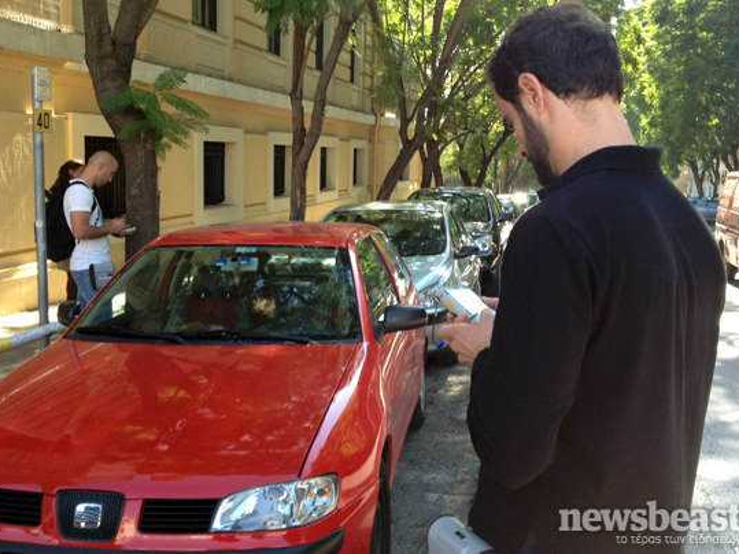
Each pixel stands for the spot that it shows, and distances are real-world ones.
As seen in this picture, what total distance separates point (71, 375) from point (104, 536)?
43.5 inches

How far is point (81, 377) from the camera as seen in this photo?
371 cm

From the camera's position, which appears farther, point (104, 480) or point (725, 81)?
point (725, 81)

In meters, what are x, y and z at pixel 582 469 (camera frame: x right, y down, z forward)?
(0.38, 0.34, 1.49)

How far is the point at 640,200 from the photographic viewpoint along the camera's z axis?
1475mm

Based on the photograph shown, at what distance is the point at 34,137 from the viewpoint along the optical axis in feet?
20.2

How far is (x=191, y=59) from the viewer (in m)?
13.7

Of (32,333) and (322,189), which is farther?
(322,189)

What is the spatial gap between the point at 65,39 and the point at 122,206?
279 cm

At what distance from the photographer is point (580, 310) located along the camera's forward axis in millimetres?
1367

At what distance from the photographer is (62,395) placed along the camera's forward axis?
3.53 metres

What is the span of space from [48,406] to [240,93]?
1236cm

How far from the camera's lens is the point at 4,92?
9.60m

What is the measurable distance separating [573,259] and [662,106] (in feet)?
135

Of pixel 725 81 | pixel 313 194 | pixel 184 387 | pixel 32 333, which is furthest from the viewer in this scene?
pixel 725 81

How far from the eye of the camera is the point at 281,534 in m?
2.90

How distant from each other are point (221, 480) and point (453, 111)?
16900 mm

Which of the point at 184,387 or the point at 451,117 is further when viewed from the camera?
the point at 451,117

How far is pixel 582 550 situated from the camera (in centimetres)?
151

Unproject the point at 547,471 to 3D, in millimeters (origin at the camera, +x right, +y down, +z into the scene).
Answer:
(323, 352, 1510)

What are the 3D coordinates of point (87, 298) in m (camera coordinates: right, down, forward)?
(-2.28, 0.17, 6.66)

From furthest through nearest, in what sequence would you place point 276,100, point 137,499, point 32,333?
point 276,100 → point 32,333 → point 137,499

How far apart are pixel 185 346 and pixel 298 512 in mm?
1400
